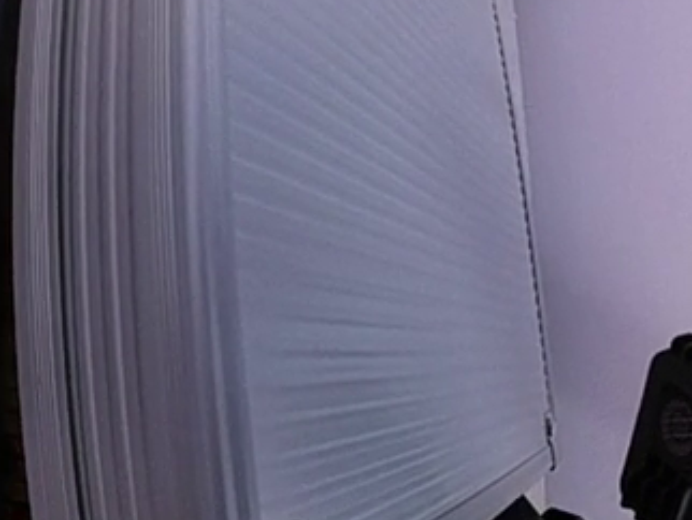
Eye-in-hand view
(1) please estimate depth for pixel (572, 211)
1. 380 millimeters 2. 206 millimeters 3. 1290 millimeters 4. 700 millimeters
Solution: 4
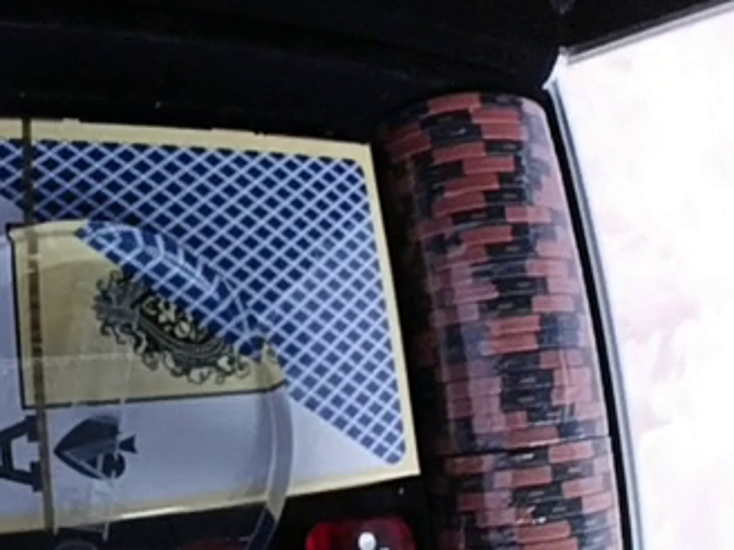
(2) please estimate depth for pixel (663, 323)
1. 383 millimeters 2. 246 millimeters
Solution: 2
